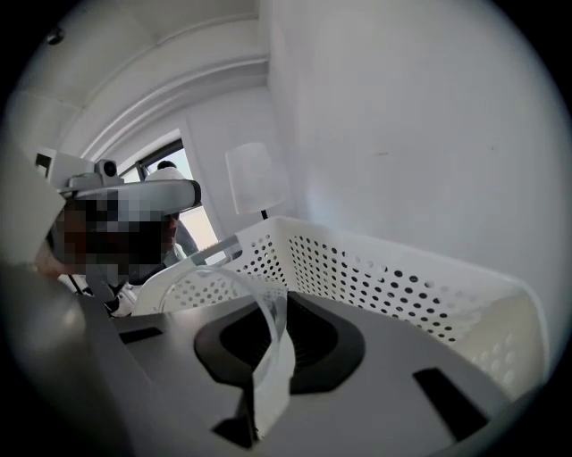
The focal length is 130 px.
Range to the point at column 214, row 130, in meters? In this image, the depth of the point at column 214, row 130 is roughly 1.176 meters.
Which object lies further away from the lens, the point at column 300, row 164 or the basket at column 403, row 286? Checking the point at column 300, row 164 against the basket at column 403, row 286, the farther from the camera turns out to be the point at column 300, row 164.
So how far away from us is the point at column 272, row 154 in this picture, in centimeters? The point at column 272, row 154 sits 140.4 centimeters from the camera.
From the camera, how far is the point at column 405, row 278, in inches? The point at column 405, row 278 appears at a camera distance of 4.0 inches.
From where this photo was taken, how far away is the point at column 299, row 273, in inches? The camera sees the point at column 299, row 273 at a depth of 10.5 inches.
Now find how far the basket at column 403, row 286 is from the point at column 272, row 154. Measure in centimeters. The distance from the point at column 272, row 154 to the basket at column 403, row 286 is 159.2 centimeters.
